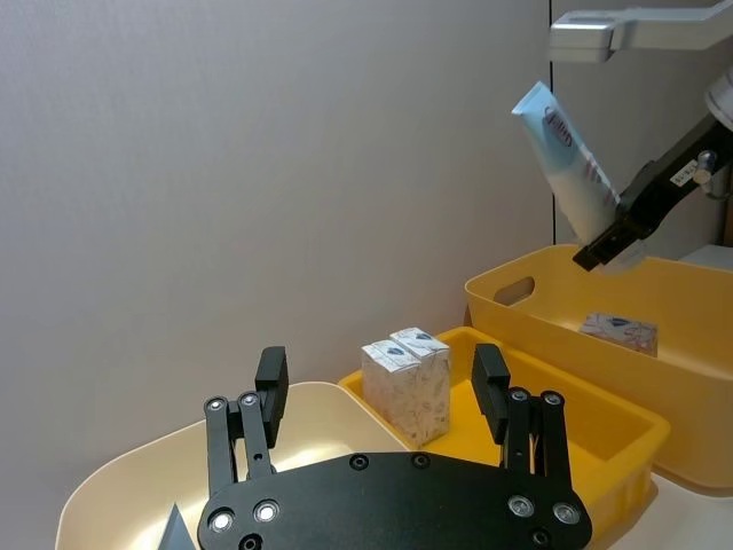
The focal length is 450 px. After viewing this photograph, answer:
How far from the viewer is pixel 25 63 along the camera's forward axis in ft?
0.998

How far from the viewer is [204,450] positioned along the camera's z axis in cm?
42.7

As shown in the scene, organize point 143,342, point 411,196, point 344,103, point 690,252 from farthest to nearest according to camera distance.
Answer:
point 690,252, point 411,196, point 344,103, point 143,342

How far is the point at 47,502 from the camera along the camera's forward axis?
377 millimetres

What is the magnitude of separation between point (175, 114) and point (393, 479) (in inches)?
13.28

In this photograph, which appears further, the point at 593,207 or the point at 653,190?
the point at 593,207

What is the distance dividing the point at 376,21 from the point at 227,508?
0.430 metres

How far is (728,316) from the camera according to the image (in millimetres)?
471

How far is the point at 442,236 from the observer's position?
1.719 feet

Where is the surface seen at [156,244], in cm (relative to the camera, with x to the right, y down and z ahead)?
(-17.3, -2.7, 37.3)

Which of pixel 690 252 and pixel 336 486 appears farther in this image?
pixel 690 252

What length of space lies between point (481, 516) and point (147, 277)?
0.341 metres

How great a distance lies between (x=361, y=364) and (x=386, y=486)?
34.2cm

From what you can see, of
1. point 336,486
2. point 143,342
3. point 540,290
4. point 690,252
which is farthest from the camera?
point 690,252

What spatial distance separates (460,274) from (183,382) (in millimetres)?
332

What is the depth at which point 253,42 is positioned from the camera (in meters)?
0.373

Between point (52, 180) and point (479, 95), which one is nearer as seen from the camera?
point (52, 180)

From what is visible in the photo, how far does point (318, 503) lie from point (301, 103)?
0.361m

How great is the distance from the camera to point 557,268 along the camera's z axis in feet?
2.035

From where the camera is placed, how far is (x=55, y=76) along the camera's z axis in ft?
1.028

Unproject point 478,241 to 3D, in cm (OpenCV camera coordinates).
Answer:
(13.8, -4.4, 55.3)

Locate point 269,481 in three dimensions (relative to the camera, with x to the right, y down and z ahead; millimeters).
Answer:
(-27, 57, 125)

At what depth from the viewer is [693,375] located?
327 mm
